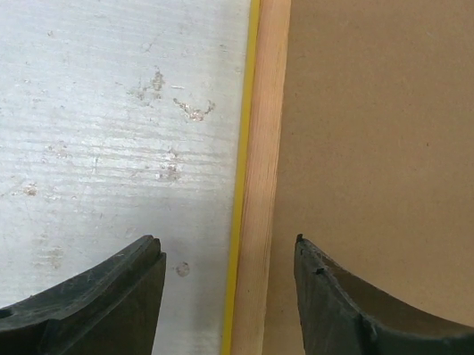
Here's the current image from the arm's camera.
Measure how far the wood strip @ 253,205 is from the gripper's fingertips.
3.2 centimetres
How much approach distance remains between the fingertips and the brown backing @ 451,149?
7.1 centimetres
For alignment with the brown backing @ 451,149, would you move the gripper left or right?
right
